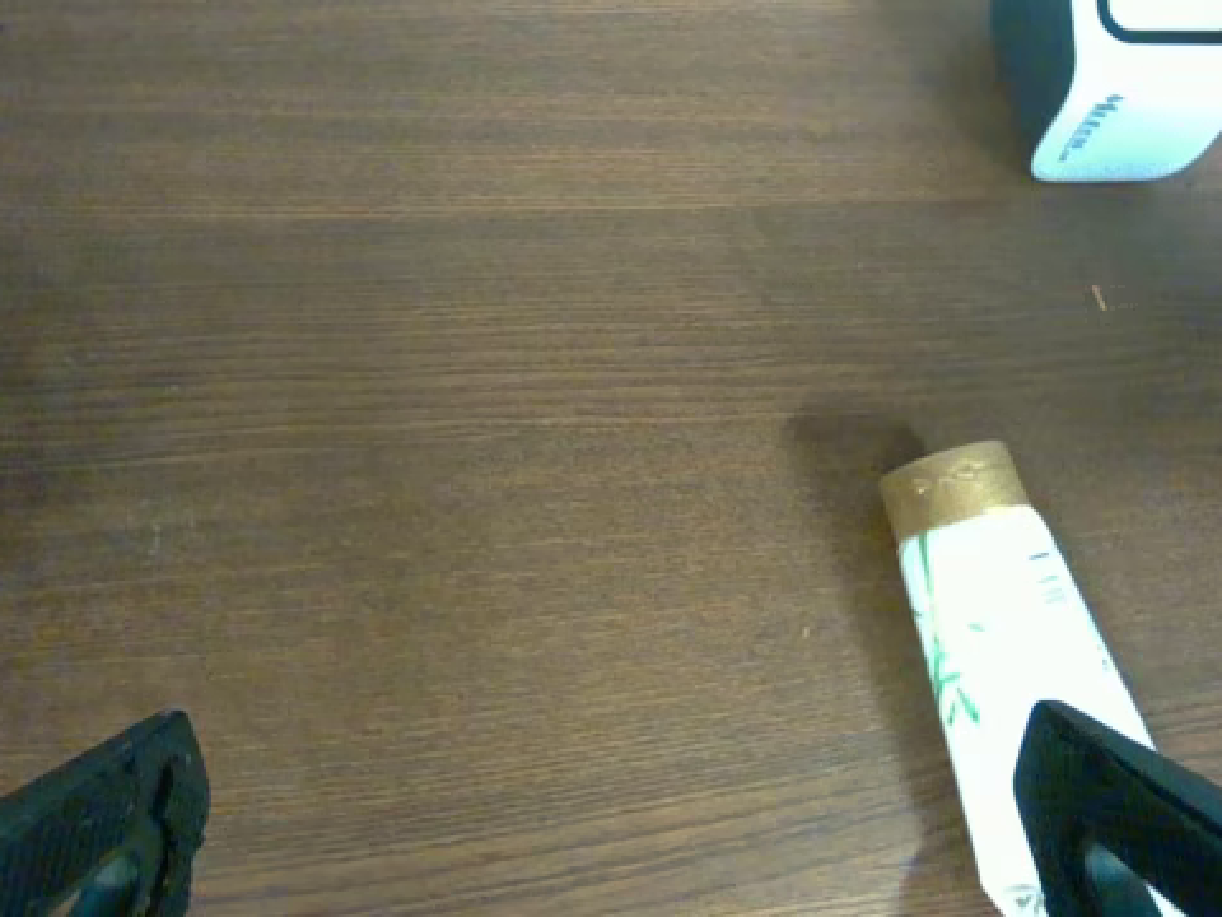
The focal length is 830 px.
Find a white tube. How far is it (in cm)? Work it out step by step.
Location: (1011, 640)
Edge pixels: (934, 697), (1109, 653)
Size in pixels = sqrt((1109 - 934)^2 + (697 - 653)^2) = 180 px
Actual size ≈ 6.1 cm
Depth = focal length * actual size / size in pixels = 830 * 6.1 / 180 = 28.1 cm
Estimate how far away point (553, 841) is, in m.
0.278
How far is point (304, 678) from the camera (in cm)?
28.9
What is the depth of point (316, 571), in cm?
30.3
